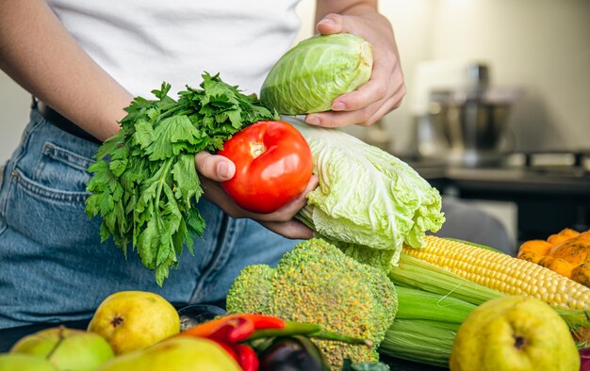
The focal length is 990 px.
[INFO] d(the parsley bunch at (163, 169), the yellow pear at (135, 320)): 7.4 inches.
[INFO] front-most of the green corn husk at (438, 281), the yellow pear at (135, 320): The yellow pear.
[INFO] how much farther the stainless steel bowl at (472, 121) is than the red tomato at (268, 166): 77.2 inches.
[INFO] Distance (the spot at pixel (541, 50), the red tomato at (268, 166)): 91.5 inches.
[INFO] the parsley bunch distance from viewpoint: 38.9 inches.
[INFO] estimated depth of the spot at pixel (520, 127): 126.1 inches.
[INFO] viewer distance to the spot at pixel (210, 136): 39.9 inches.
